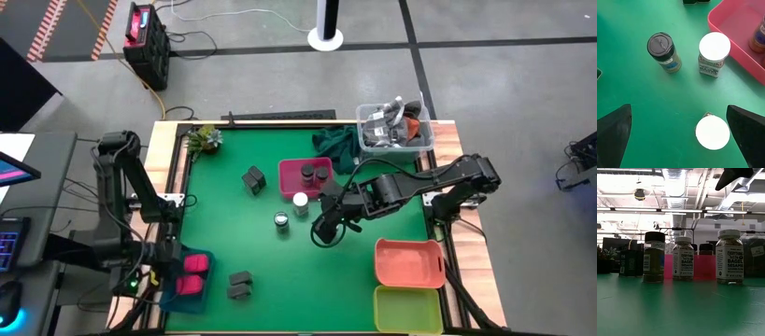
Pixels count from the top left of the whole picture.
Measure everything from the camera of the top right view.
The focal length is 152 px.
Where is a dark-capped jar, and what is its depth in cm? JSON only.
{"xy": [664, 51], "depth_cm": 24.6}
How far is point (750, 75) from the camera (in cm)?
30.9
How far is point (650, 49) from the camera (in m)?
0.253
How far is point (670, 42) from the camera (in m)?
0.247
